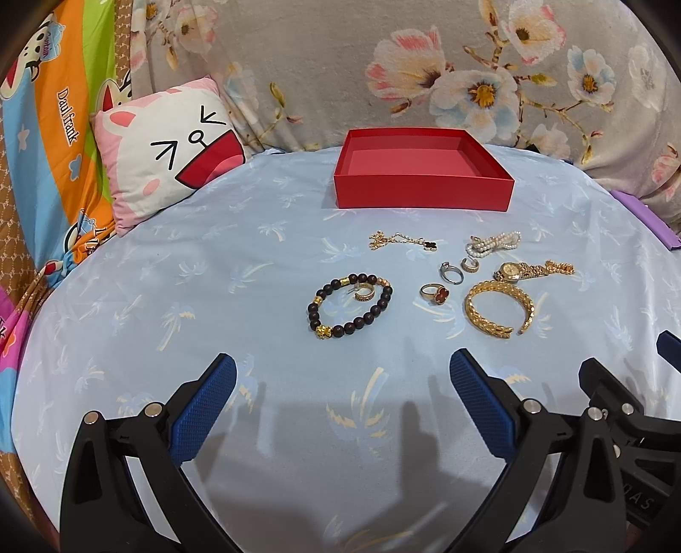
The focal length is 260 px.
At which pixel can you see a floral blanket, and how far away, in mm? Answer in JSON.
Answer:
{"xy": [340, 63], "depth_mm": 436}

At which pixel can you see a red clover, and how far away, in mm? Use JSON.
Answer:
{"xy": [436, 292], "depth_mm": 205}

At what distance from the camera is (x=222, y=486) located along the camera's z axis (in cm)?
10.0

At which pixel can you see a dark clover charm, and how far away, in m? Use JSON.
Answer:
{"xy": [405, 242], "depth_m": 0.264}

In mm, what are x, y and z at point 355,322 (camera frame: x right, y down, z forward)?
(10, 33, 182)

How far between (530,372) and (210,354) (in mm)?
229

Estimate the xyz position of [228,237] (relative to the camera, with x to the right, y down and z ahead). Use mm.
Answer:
(-144, -49, 311)

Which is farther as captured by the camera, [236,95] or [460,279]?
[236,95]

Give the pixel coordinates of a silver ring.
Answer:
[450,272]

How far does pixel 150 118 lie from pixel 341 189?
0.480m

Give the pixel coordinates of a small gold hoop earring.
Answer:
(364, 292)

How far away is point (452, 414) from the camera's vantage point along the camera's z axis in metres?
0.125

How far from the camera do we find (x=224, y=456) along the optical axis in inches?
4.53

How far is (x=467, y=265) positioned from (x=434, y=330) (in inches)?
3.53

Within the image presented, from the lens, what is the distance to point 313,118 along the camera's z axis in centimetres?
55.4

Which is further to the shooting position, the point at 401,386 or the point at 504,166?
the point at 504,166

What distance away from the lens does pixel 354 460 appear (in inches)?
4.48

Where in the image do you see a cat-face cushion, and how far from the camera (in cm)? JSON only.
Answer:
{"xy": [170, 153], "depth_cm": 41.6}

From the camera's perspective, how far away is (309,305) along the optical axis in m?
0.199

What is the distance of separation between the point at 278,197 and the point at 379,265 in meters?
0.237

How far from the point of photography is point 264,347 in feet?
0.583

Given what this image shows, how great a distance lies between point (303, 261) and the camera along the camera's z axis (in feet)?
0.837

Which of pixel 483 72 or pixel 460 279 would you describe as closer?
pixel 460 279
